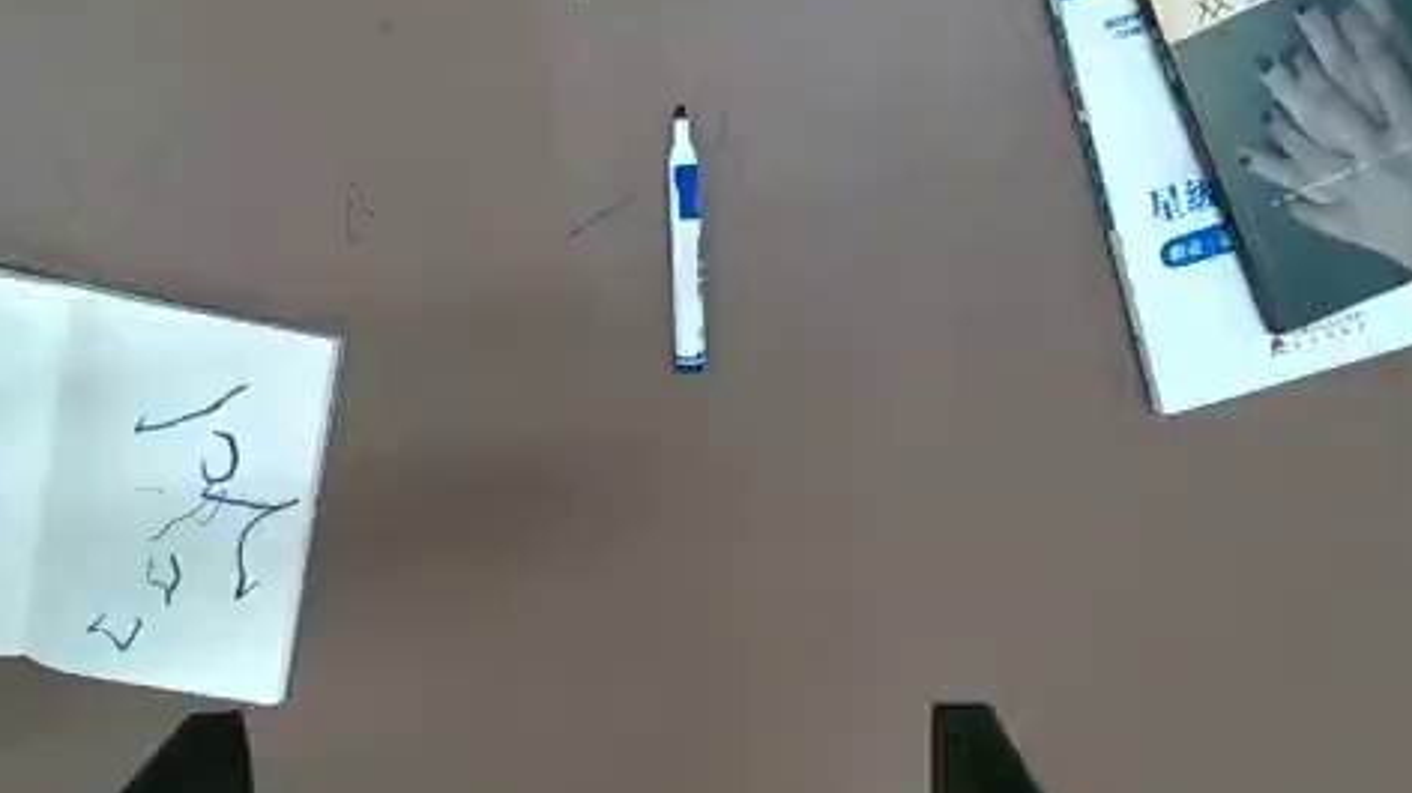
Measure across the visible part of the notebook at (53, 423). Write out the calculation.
Physical size ~ 21.4 cm
Edge pixels: (7, 655), (81, 285)
Size in pixels = sqrt((81 - 7)**2 + (655 - 285)**2) = 377 px
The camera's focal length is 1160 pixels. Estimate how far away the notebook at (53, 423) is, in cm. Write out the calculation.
Depth = focal length * physical size / size in pixels = 1160 * 21.4 / 377 = 65.8 cm
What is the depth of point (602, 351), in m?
0.616
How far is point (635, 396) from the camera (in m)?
0.619
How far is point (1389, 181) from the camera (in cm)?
56.9
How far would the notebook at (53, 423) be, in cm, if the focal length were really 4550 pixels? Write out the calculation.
Depth = focal length * physical size / size in pixels = 4550 * 21.4 / 377 = 258.3 cm
